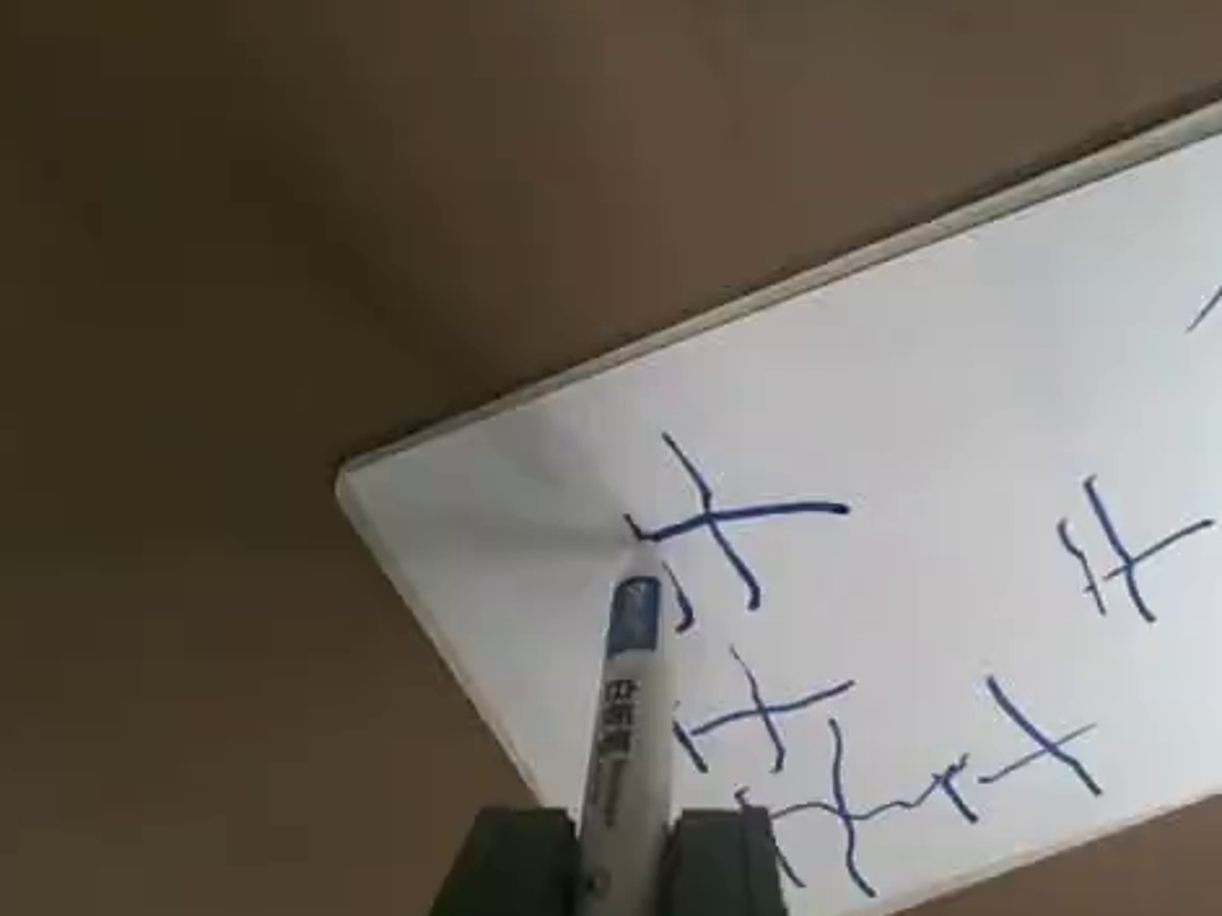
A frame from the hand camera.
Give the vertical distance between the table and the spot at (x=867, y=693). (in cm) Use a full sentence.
The spot at (x=867, y=693) is 0.0 cm above the table.
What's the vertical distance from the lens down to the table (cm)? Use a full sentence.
The lens's height over the table is 22.0 cm.
